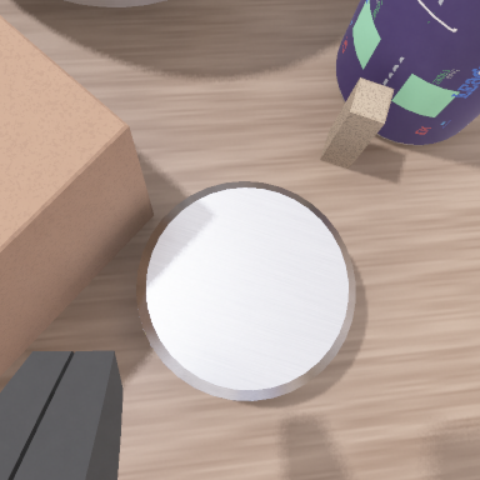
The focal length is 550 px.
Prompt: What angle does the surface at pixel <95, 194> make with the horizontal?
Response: 90 deg.

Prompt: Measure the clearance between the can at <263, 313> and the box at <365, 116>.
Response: 31 mm.

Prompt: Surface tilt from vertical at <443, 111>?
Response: 0 deg.

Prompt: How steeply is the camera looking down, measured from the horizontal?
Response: 77 deg.

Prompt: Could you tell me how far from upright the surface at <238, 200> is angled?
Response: 90 deg.

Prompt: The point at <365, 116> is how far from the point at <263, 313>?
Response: 84 mm.

